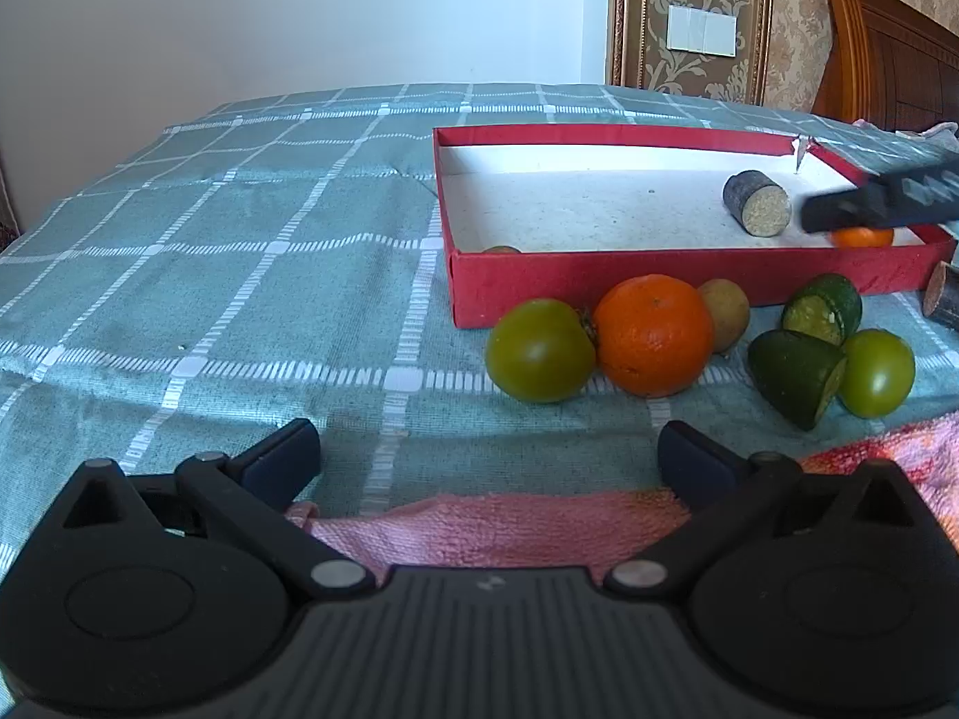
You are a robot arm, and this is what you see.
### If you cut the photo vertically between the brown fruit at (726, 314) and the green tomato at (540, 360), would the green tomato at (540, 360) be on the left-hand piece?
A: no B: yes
B

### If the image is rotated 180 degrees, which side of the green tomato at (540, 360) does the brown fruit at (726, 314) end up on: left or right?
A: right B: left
B

